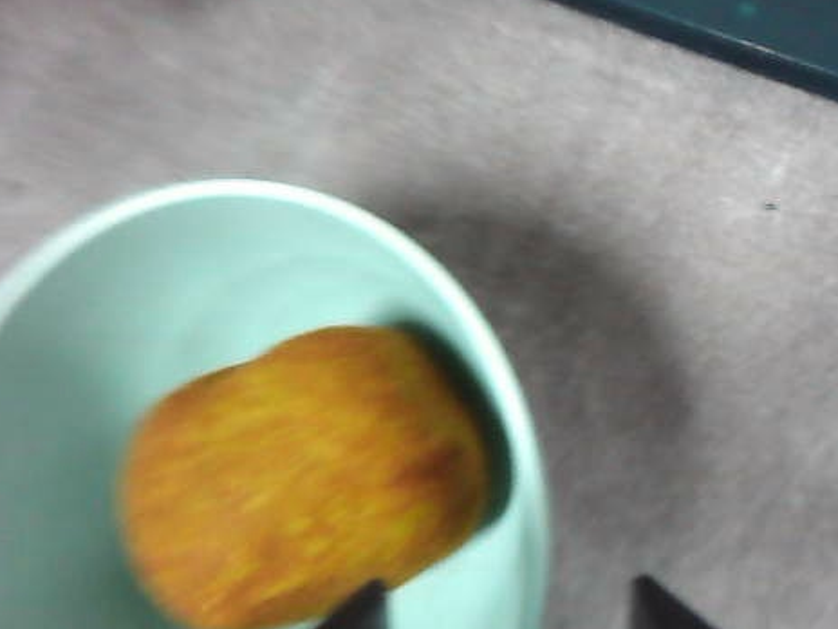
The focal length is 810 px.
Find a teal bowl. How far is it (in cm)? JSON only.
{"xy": [22, 521], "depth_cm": 15.7}
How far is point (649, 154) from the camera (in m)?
0.177
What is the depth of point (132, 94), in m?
0.215
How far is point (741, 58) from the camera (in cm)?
17.1
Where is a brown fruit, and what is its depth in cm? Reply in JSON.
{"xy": [304, 476], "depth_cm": 14.2}
